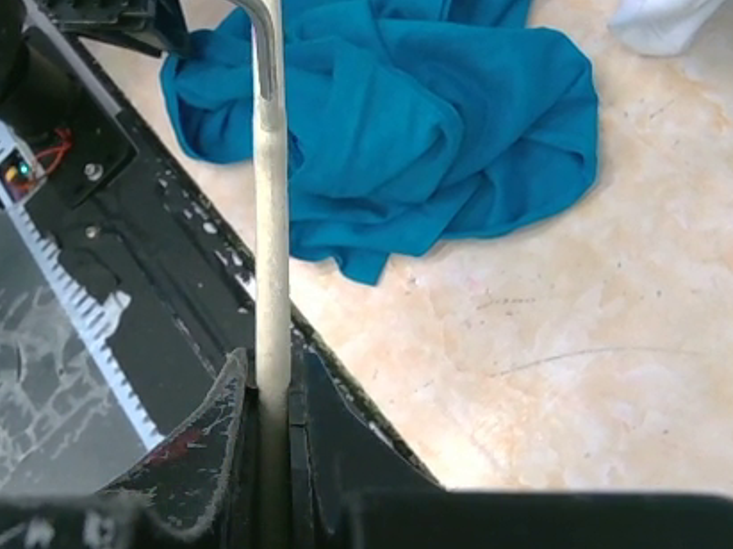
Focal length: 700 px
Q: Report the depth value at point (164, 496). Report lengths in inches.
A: From where the picture was taken, point (164, 496) is about 3 in away.
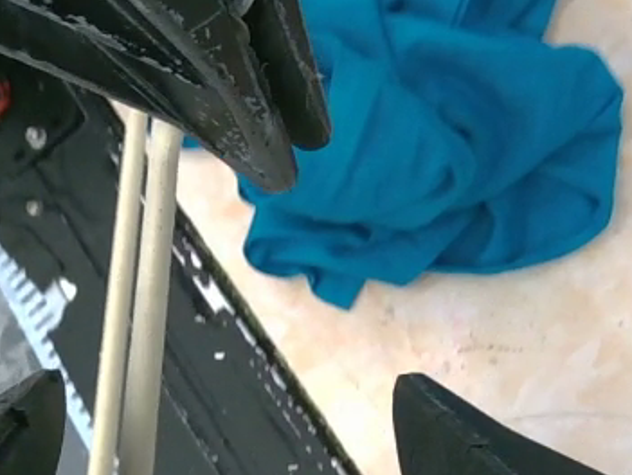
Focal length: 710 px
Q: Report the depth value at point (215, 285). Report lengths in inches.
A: From where the picture was taken, point (215, 285) is about 17 in away.
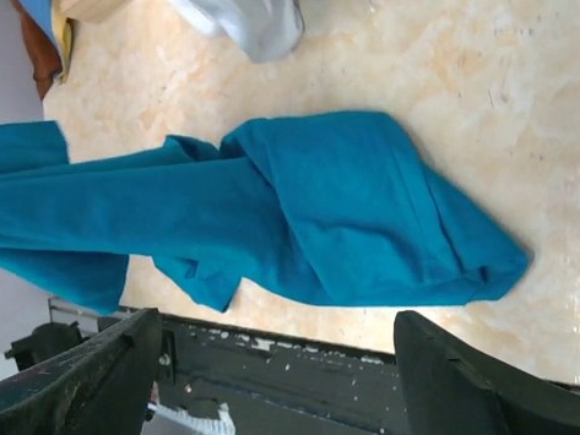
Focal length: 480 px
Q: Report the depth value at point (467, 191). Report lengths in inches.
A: From where the picture was taken, point (467, 191) is about 13 in away.
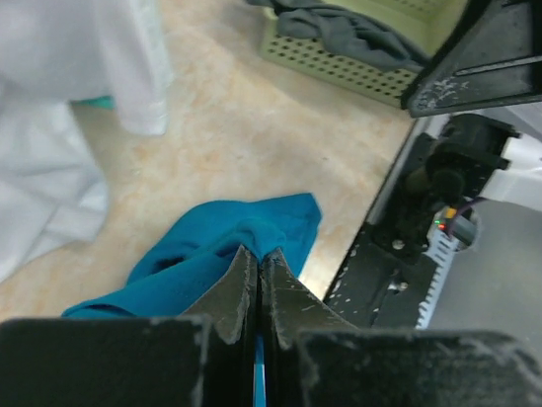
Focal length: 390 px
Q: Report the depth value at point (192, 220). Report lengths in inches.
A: From where the picture was taken, point (192, 220) is about 16 in away.
